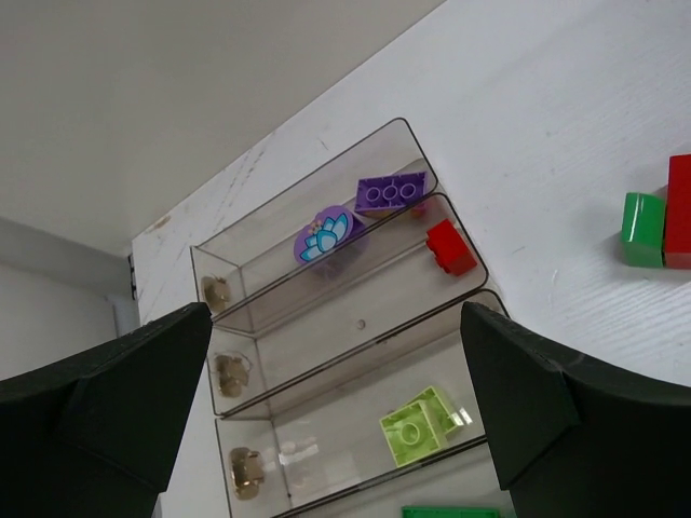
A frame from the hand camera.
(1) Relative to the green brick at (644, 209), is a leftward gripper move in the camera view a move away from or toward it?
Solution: Away from.
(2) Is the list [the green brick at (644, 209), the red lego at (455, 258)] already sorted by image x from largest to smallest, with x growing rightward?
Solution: Yes.
